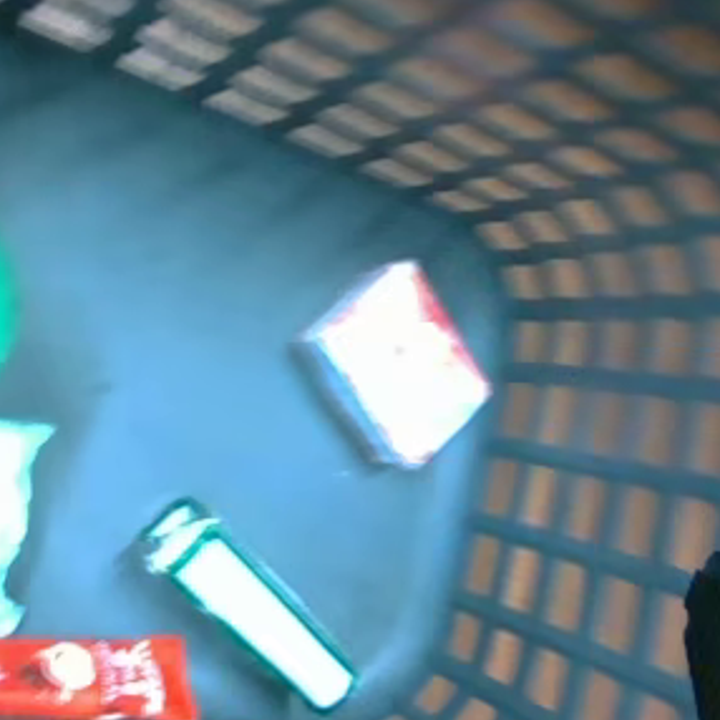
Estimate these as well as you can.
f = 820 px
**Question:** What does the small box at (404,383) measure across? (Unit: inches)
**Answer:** around 2.5 in

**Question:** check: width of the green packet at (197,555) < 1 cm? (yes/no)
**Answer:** no

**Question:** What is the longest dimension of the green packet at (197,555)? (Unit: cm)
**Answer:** around 9.8 cm

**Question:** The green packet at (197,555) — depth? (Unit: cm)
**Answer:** around 29.2 cm

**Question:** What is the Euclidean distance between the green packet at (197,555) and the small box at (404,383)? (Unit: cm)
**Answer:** around 11.2 cm

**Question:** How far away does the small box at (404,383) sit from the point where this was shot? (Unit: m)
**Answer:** around 0.344 m

